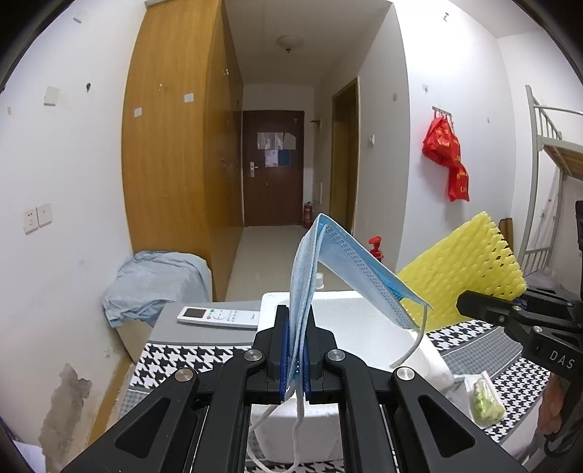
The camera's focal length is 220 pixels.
<question>How far from the camera would you say pixel (x=333, y=431) is, in m? Tell me briefly.</question>
<answer>Roughly 0.140 metres.</answer>
<question>Guess how far pixel (x=167, y=179) is from the lens. (in m) Tell me briefly.</question>
<answer>1.151 metres or so.</answer>
<question>Need depth of pixel (x=203, y=84) from the camera. (in m) Tell me briefly.</question>
<answer>About 0.964 metres from the camera.</answer>
